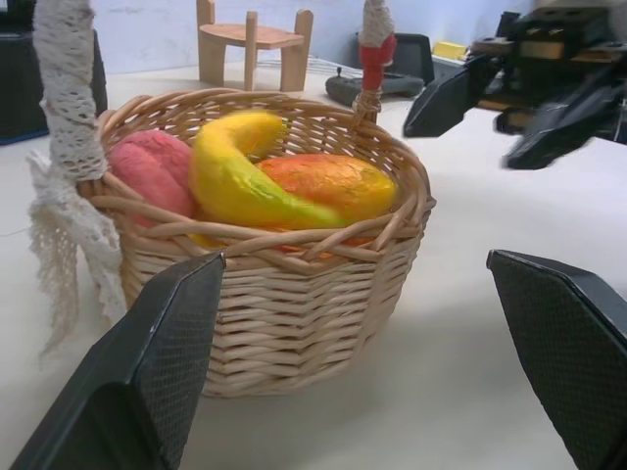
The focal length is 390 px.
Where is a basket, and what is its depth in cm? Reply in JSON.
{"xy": [301, 310], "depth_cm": 15.8}
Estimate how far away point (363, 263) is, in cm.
15.8
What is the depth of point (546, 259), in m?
0.087
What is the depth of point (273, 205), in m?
0.184
